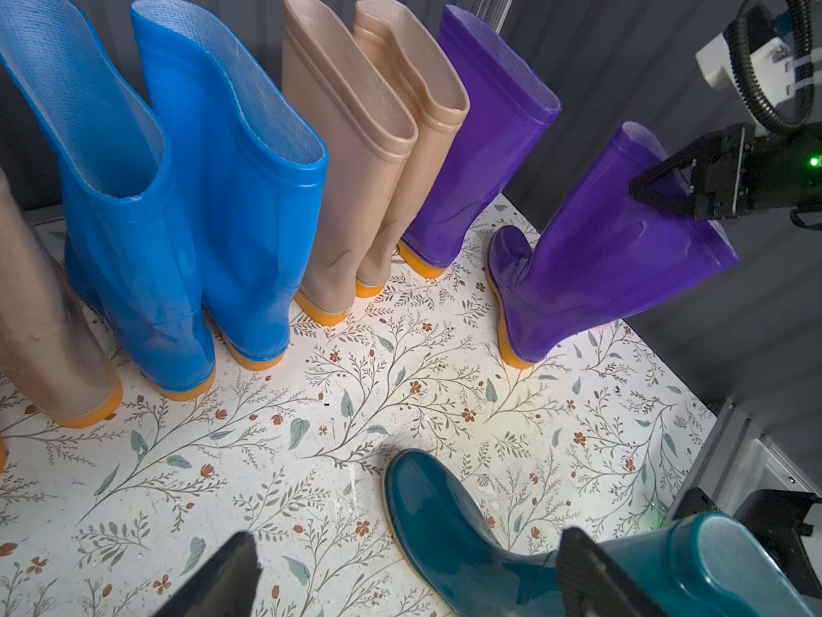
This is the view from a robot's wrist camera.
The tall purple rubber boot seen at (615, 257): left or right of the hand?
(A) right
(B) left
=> A
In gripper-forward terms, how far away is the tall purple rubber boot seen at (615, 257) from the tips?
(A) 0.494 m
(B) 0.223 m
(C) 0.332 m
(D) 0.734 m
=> C
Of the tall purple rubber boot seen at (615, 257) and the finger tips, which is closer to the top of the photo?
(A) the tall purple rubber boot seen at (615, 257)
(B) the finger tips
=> A
